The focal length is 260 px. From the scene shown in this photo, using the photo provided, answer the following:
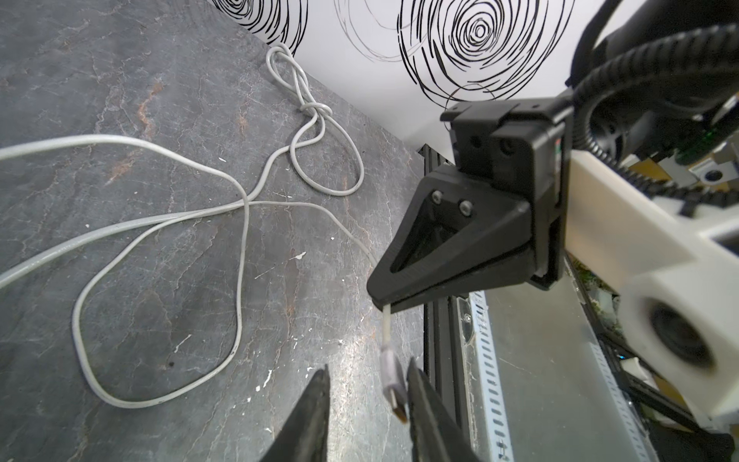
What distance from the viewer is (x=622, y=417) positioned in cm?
49.0

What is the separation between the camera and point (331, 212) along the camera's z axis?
0.372 metres

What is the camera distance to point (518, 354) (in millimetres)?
420

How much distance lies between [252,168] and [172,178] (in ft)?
0.291

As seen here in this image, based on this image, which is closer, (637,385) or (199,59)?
(199,59)

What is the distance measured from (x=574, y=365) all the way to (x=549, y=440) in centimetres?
20.2

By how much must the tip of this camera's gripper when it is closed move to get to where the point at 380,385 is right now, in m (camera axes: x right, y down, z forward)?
(0.013, 0.101, 0.180)

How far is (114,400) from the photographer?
17.3 cm

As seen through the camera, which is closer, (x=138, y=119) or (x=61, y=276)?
(x=61, y=276)

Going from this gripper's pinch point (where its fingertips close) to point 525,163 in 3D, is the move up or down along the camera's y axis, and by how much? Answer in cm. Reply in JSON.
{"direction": "up", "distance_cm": 7.7}

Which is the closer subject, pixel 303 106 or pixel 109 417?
pixel 109 417

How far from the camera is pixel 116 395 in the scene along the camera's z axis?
17.6 centimetres

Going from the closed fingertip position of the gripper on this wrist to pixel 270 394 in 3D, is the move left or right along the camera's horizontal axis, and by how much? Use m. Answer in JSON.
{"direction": "left", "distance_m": 0.083}

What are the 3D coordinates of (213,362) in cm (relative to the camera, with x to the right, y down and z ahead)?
(-12.6, 9.9, 21.3)

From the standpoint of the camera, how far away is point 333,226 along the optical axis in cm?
36.0

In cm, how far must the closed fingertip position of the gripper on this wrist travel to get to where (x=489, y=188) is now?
10.0

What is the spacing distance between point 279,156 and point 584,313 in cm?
78.1

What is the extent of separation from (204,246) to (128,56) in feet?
0.912

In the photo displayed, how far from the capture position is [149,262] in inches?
8.90

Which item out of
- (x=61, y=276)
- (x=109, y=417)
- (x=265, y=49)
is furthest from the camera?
(x=265, y=49)

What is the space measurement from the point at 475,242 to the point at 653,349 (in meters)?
0.065

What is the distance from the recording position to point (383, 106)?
0.633 meters

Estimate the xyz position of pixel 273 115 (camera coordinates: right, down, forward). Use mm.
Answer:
(-153, -178, 419)

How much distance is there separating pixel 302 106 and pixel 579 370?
0.688m

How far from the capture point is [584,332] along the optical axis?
0.589m

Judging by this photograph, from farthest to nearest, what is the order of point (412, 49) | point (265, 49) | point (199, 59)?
point (412, 49) → point (265, 49) → point (199, 59)

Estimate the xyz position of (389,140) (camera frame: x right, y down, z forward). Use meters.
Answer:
(0.049, -0.195, 0.583)
